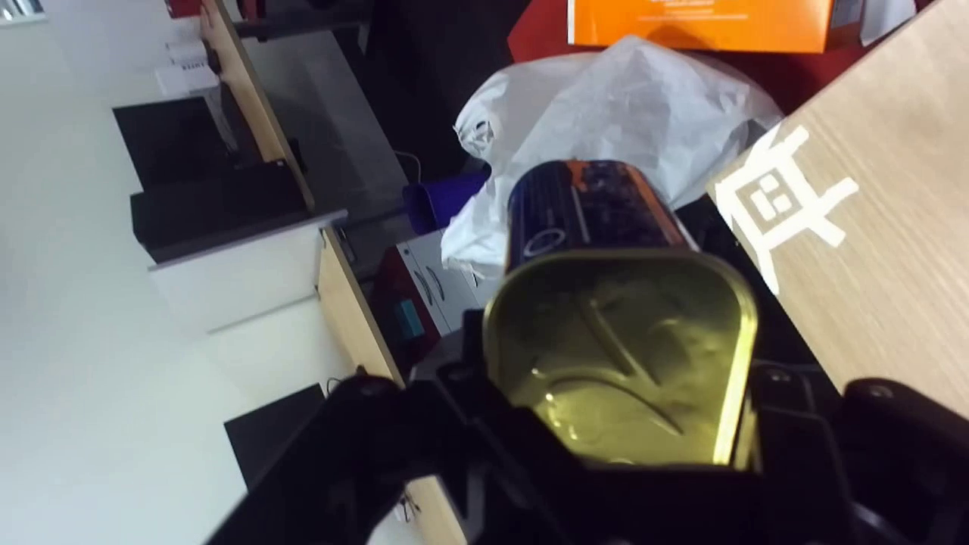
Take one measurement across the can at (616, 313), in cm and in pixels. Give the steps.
Real size ~ 6.2 cm
Edges: (496, 295), (754, 335)
Size in the image = sqrt((754 - 496)**2 + (335 - 295)**2) = 261 px
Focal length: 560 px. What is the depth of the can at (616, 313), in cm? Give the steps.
Depth = focal length * real size / size in the image = 560 * 6.2 / 261 = 13.3 cm
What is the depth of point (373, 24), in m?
2.65
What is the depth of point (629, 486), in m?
0.09
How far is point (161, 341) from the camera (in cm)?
235.0
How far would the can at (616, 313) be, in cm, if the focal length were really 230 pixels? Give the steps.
Depth = focal length * real size / size in the image = 230 * 6.2 / 261 = 5.5 cm
